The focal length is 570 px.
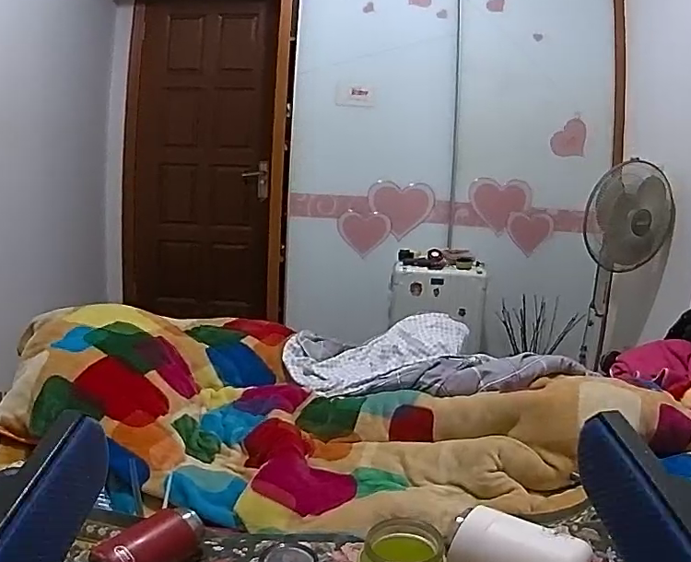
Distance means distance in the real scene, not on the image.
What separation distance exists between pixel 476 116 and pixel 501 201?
0.391 m

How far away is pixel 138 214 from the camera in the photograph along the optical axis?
3.025 metres

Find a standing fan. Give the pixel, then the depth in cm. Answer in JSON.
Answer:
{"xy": [626, 206], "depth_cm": 189.6}

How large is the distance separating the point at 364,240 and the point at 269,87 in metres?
1.084

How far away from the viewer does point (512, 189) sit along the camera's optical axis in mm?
2426

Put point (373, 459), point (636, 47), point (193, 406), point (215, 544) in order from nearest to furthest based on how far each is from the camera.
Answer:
point (215, 544) < point (373, 459) < point (193, 406) < point (636, 47)

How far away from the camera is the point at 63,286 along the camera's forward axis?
2.478m

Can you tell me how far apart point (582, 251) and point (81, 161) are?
2.481m

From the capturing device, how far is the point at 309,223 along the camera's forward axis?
2452 millimetres

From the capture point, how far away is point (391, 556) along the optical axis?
1.146ft

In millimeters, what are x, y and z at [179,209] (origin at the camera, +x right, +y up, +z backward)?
(-919, 390, -3027)

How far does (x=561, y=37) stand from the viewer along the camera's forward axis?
7.547 feet

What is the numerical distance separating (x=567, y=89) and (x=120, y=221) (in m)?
2.448

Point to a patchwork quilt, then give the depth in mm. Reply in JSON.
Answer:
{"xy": [267, 427], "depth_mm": 981}

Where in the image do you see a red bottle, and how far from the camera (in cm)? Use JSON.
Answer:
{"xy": [147, 537], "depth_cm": 50.8}

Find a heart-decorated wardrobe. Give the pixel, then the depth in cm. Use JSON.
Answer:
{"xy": [454, 104], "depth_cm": 236.1}

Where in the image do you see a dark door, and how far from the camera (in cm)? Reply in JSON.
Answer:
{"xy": [204, 149], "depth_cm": 296.6}

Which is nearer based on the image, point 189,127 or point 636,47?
point 636,47

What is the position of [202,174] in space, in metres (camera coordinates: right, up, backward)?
(-0.782, 0.577, -2.992)

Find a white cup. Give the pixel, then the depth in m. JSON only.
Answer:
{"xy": [517, 558], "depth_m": 0.474}

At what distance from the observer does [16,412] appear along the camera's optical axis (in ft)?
3.077

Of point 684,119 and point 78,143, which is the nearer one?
point 684,119

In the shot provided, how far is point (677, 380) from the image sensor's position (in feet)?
4.444
